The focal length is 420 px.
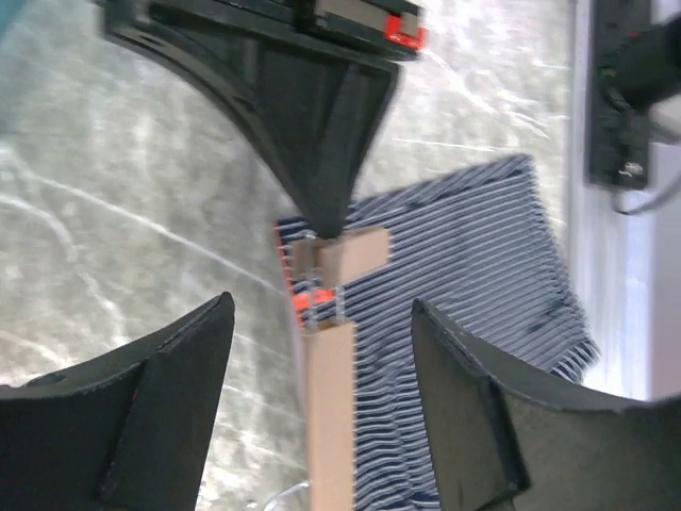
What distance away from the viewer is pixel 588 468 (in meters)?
0.050

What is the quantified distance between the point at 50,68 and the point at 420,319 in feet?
0.948

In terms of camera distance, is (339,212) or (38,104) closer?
(339,212)

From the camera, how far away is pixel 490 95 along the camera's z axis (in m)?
0.357

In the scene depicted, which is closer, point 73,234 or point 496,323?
point 73,234

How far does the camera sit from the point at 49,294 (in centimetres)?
26.0

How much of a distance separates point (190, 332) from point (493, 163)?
0.315 m

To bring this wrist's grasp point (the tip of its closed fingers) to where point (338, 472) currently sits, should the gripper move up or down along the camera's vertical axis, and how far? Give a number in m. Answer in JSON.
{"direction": "down", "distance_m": 0.106}

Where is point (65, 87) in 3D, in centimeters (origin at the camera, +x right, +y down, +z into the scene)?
(-17.8, -11.1, 26.8)

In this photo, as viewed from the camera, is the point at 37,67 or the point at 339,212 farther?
the point at 37,67

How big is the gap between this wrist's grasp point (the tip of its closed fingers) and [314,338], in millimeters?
62

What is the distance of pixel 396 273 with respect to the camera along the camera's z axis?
0.321 meters

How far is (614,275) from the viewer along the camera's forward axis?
0.381 m

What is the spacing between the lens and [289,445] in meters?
0.295

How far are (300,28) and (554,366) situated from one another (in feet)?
1.098

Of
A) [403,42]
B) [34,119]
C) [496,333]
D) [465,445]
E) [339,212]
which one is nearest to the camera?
[465,445]

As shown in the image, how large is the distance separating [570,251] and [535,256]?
41 mm

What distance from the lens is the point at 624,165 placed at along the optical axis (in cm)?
37.9

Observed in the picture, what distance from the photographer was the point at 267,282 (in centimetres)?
29.7

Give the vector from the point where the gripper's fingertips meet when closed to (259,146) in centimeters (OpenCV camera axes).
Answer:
(-2.7, -6.3, 2.0)

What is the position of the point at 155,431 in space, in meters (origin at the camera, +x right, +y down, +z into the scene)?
(-0.039, 0.037, 0.087)

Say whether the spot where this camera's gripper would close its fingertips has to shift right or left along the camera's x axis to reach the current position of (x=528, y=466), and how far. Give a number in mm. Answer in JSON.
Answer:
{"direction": "right", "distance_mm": 34}

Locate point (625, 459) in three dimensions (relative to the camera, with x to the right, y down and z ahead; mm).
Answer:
(31, 22, 44)

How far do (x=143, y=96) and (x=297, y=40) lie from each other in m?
0.193

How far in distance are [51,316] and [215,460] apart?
0.464 feet

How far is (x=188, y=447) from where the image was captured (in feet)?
0.349

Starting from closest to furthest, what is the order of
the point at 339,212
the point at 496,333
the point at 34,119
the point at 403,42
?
1. the point at 403,42
2. the point at 339,212
3. the point at 34,119
4. the point at 496,333
